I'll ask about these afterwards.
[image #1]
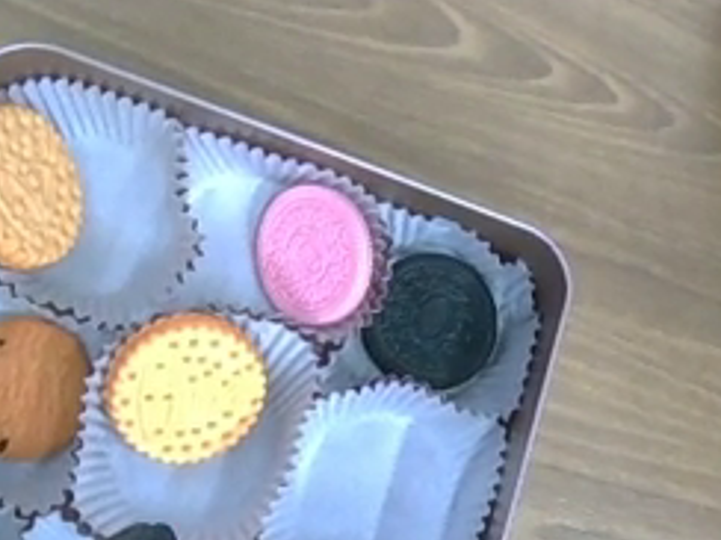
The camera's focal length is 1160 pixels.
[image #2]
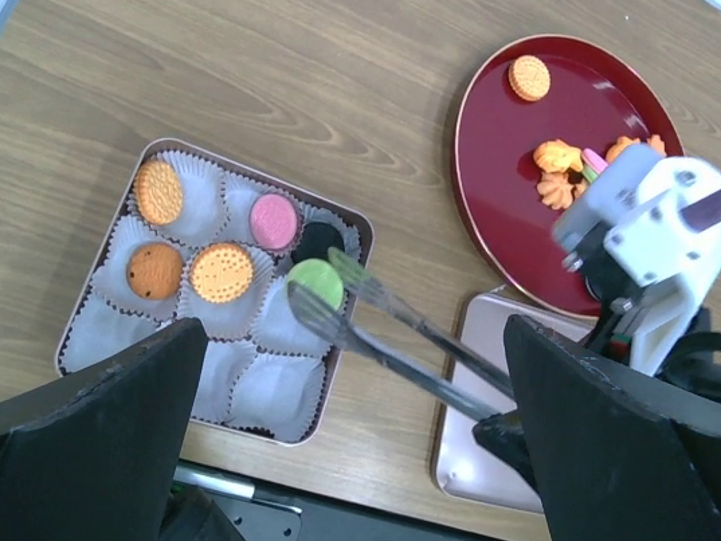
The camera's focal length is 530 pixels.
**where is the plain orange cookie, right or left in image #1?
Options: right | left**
left

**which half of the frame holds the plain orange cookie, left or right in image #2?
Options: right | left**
left

